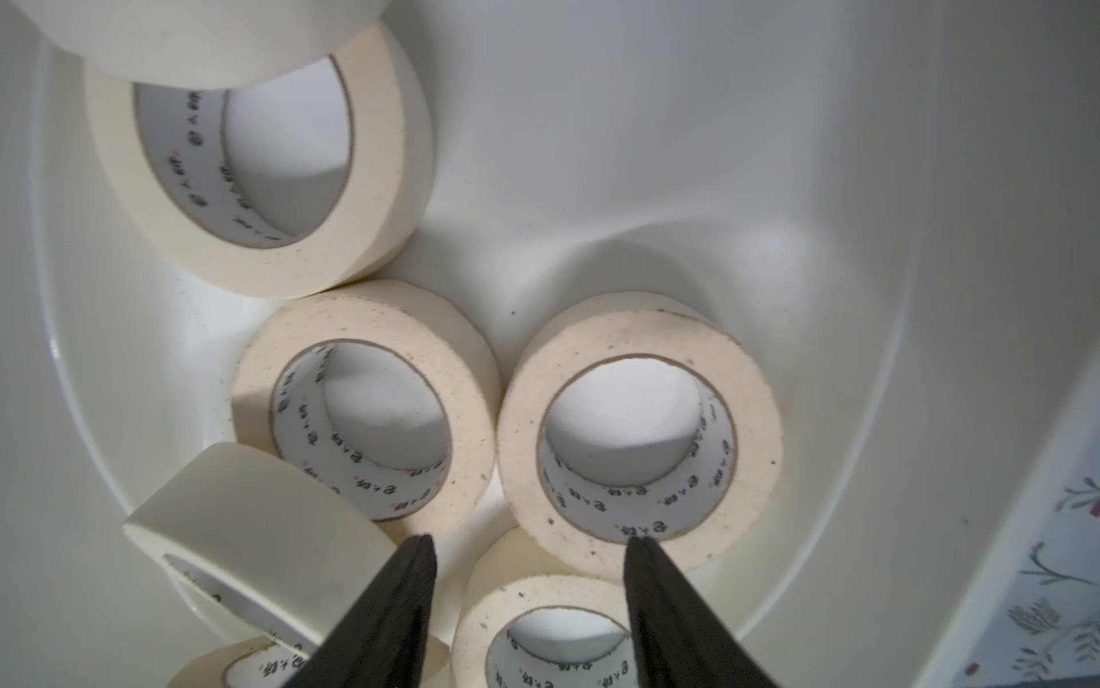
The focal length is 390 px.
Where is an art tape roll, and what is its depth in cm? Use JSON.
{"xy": [696, 507], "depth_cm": 17.4}
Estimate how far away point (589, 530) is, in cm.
17.7
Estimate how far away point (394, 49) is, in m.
0.142
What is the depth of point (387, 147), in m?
0.142
